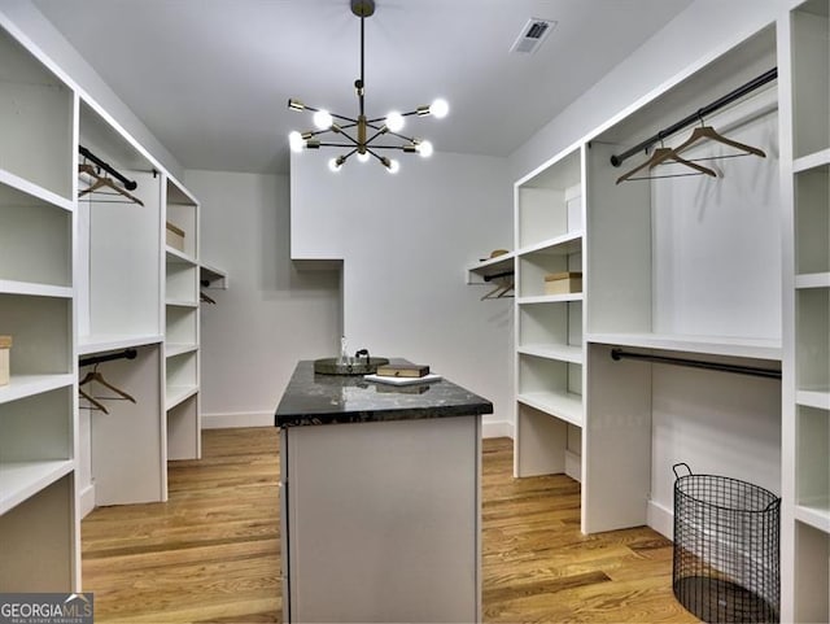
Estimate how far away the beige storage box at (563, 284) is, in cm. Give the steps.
Edge pixels: (544, 283), (582, 282)
Real size: about 22.9 cm
Size in the image = sqrt((582 - 544)^2 + (283 - 282)^2) = 38 px
Focal length: about 440 px
Depth = focal length * real size / size in the image = 440 * 22.9 / 38 = 265.2 cm
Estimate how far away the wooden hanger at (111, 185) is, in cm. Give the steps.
Edge pixels: (78, 193), (144, 203)
Real size: about 32.5 cm
Size in the image = sqrt((144 - 78)^2 + (203 - 193)^2) = 67 px
Depth = focal length * real size / size in the image = 440 * 32.5 / 67 = 213.4 cm
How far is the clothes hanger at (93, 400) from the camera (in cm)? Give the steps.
Edge pixels: (78, 394), (108, 414)
Real size: about 19.8 cm
Size in the image = sqrt((108 - 78)^2 + (414 - 394)^2) = 36 px
Depth = focal length * real size / size in the image = 440 * 19.8 / 36 = 242.0 cm
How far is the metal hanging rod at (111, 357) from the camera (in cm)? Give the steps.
Edge pixels: (78, 362), (137, 353)
Real size: about 32.6 cm
Size in the image = sqrt((137 - 78)^2 + (362 - 353)^2) = 60 px
Depth = focal length * real size / size in the image = 440 * 32.6 / 60 = 239.1 cm
